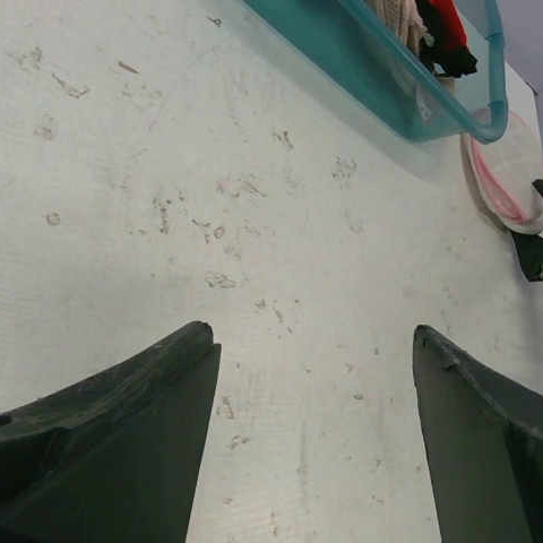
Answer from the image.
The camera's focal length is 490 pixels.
The gripper's remaining advance to be level with the teal bin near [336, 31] is 342 millimeters.
Measured sideways from the fingers, the position of the teal bin is 8 millimeters right.
